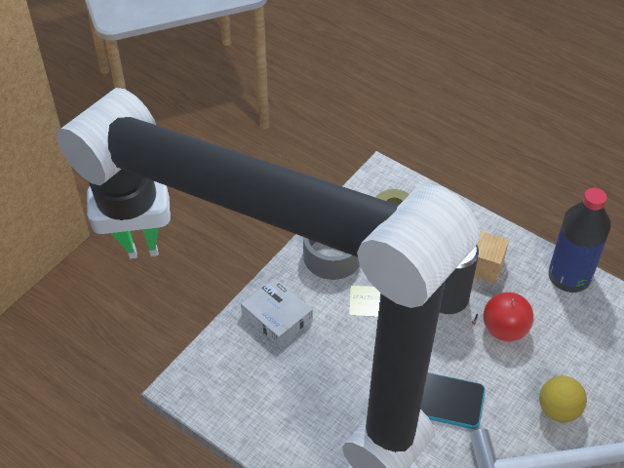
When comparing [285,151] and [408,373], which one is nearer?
[408,373]

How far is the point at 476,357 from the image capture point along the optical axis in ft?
4.85

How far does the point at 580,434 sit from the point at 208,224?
147.5 cm

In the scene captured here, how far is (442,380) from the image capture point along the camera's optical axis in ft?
4.74

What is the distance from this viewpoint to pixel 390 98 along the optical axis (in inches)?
117.91

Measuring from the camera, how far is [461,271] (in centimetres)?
144.0

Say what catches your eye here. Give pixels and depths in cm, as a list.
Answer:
- block [490,256]: 153.1 cm
- bottle [580,243]: 146.2 cm

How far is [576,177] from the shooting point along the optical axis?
2799mm

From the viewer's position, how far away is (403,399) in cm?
109.3

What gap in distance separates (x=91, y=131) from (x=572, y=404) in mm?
725

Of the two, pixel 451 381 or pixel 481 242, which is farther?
pixel 481 242

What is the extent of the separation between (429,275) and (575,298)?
0.72 metres

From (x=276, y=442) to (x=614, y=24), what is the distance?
7.430ft

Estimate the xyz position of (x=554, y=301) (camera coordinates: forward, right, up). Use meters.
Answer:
(1.541, 0.364, -0.102)

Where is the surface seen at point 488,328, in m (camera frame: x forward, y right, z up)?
(1.472, 0.254, -0.135)

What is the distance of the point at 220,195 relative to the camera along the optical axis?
1034mm

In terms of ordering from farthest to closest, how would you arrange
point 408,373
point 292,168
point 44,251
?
point 292,168
point 44,251
point 408,373

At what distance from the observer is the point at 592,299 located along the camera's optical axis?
154.3 centimetres
